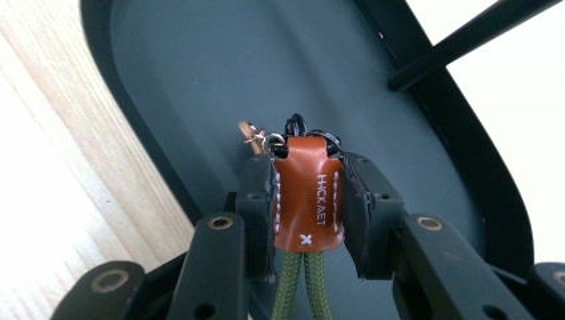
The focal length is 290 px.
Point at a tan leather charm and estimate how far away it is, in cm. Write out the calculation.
Position in the image: (308, 227)
Edges: (309, 136), (309, 251)
Apparent span = 251 - 136 = 115 px
Actual span ≈ 3.8 cm
Depth = focal length * actual span / apparent span = 290 * 3.8 / 115 = 9.6 cm
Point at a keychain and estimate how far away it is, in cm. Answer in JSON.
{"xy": [304, 150], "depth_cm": 9.5}
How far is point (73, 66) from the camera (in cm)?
15.8
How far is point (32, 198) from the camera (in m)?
0.150
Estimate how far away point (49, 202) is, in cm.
15.1
